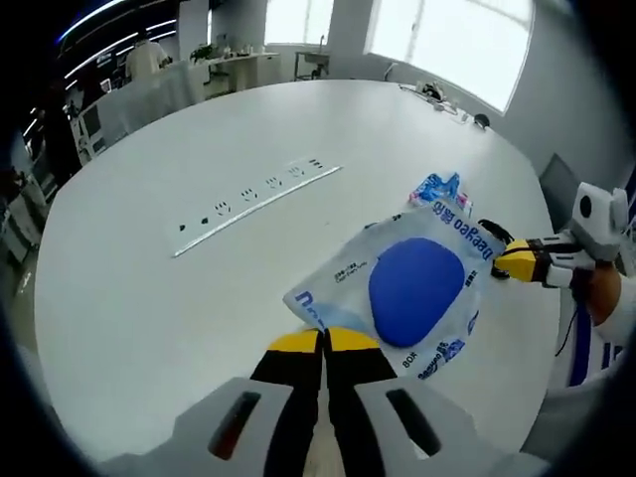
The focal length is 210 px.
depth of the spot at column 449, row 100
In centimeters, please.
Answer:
roughly 112 cm
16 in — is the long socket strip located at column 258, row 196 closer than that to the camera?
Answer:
yes
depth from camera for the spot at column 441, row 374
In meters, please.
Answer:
roughly 0.16 m
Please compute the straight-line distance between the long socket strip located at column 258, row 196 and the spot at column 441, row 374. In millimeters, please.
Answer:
roughly 313 mm
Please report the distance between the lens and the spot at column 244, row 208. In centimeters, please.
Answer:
roughly 26 cm
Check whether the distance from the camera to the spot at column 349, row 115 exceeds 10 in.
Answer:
yes
